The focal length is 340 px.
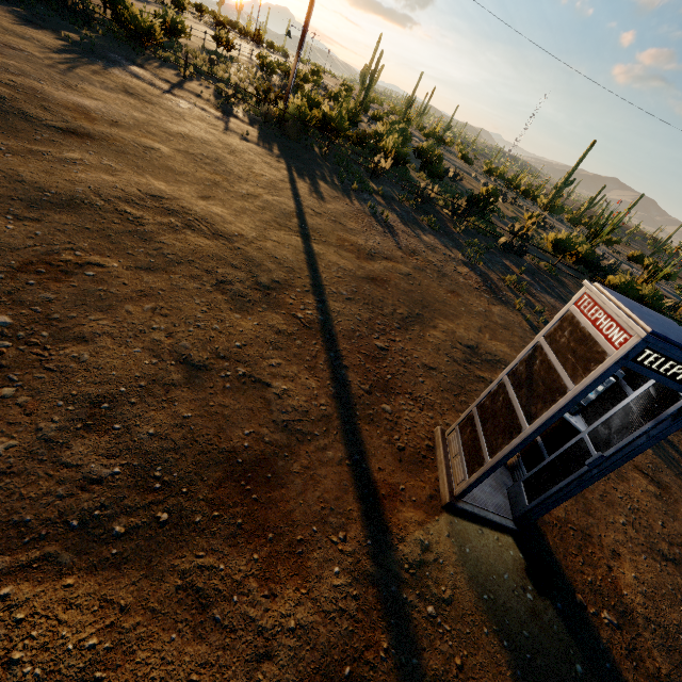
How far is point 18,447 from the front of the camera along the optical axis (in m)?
2.76

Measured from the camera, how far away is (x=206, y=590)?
257 cm

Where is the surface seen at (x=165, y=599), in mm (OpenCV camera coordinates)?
(-1258, 1855, 2447)

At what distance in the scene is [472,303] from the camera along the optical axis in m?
9.70

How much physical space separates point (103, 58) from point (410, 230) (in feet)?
42.9

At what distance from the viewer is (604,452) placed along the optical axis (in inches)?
131

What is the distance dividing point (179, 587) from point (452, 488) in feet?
9.69

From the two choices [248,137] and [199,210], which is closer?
[199,210]

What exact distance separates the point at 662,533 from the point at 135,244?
9.35m

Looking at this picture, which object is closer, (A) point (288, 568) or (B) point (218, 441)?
(A) point (288, 568)

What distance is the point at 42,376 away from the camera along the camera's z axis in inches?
129

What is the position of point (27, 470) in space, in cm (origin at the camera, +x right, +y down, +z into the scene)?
(-246, 101, 267)

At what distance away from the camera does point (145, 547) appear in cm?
263

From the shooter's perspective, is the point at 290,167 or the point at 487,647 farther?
the point at 290,167

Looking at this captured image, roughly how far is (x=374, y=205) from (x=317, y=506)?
1138 centimetres

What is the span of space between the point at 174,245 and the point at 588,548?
750cm

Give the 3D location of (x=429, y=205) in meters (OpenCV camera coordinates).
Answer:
(4.74, -7.24, 18.17)

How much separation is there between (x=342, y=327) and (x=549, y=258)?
20664mm

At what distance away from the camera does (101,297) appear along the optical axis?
4285 millimetres

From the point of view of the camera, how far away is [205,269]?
5598mm

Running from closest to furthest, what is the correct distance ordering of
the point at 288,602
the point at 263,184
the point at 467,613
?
the point at 288,602, the point at 467,613, the point at 263,184

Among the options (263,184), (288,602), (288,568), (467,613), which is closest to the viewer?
(288,602)

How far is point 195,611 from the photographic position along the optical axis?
246 centimetres
